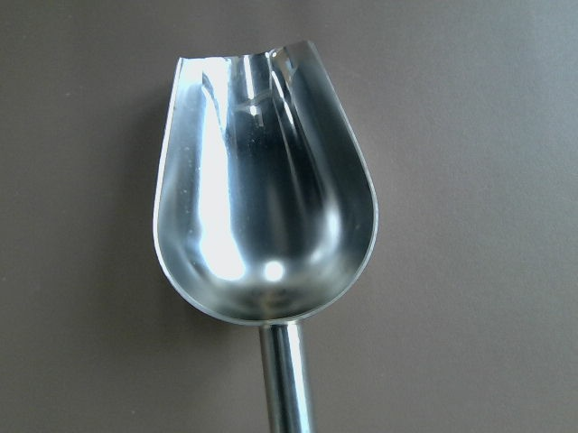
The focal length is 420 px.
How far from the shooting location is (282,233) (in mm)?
200

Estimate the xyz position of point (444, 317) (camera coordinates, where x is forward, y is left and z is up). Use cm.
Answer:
(21.2, -7.9, -5.2)

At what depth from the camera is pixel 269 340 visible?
6.75 inches

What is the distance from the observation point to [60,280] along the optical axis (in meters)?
0.222

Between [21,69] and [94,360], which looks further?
[21,69]

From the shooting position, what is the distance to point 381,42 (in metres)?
0.232

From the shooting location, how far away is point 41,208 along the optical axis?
0.746ft

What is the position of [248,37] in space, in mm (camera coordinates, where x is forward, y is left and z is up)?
(235, 23, 100)

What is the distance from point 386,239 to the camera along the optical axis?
8.60 inches

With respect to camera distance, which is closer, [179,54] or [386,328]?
[386,328]

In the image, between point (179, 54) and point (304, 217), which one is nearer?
point (304, 217)

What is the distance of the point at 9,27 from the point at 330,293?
0.239 meters

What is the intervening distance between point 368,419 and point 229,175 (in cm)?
14.0

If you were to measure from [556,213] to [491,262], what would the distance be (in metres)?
0.043

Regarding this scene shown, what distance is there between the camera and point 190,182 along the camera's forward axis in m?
0.201

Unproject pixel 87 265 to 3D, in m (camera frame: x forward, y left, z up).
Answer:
(0.222, 0.108, -0.027)

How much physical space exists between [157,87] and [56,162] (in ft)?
0.228

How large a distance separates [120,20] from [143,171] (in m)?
0.091

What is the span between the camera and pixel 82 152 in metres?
0.230

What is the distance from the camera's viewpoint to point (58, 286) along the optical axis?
221mm

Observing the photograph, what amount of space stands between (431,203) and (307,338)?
9.6 centimetres
